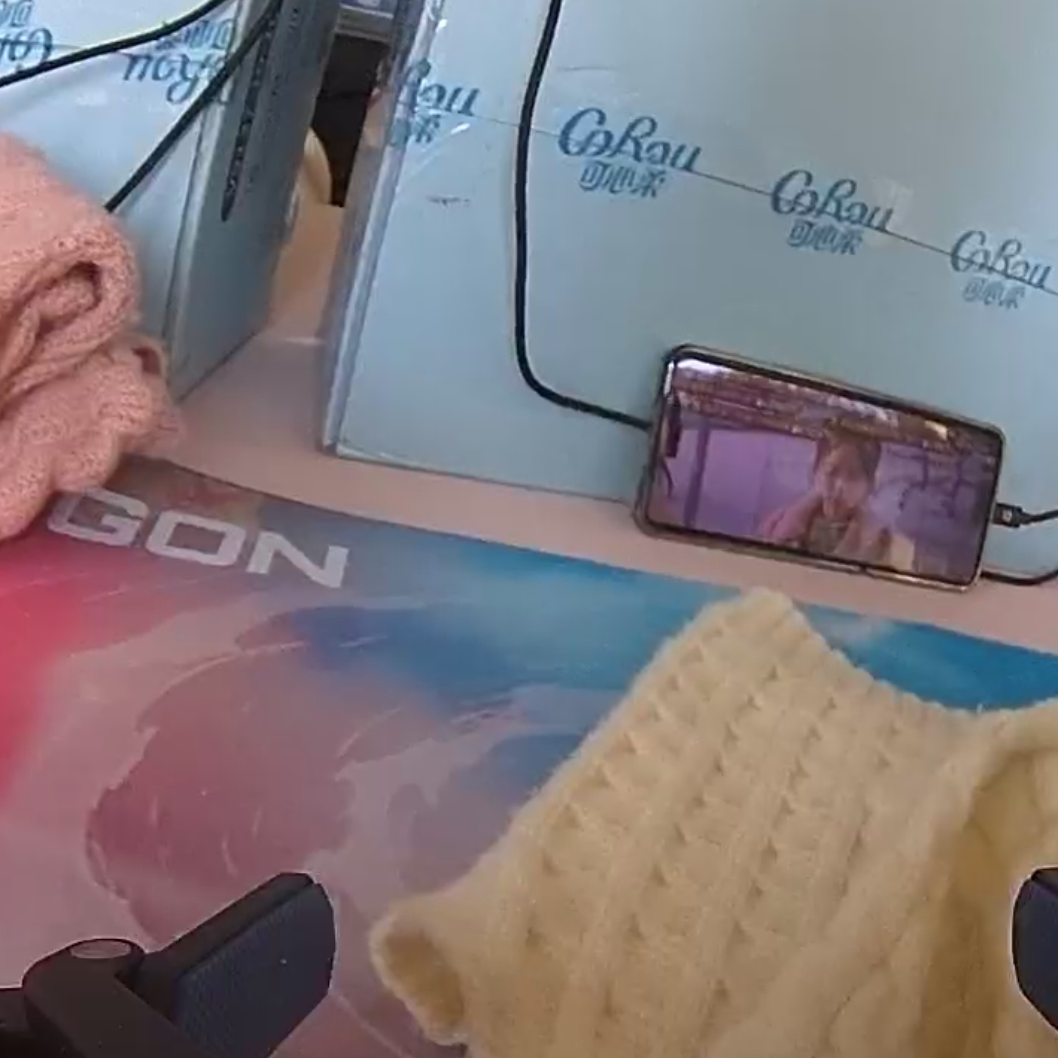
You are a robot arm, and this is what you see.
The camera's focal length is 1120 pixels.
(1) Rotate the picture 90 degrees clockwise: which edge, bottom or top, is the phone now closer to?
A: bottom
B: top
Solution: A
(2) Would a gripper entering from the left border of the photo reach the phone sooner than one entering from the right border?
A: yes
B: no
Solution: B
